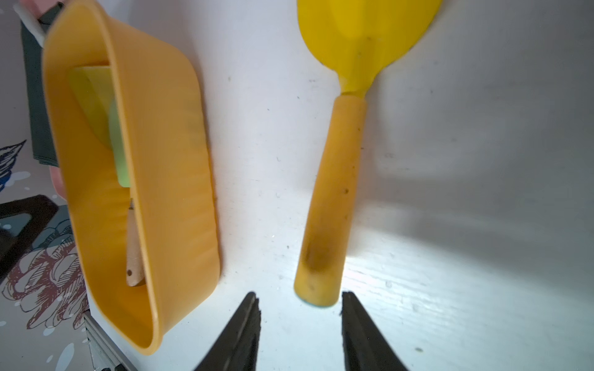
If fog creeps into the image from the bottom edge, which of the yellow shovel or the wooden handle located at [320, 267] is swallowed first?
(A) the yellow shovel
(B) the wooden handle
B
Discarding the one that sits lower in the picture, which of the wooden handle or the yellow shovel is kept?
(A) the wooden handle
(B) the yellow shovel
B
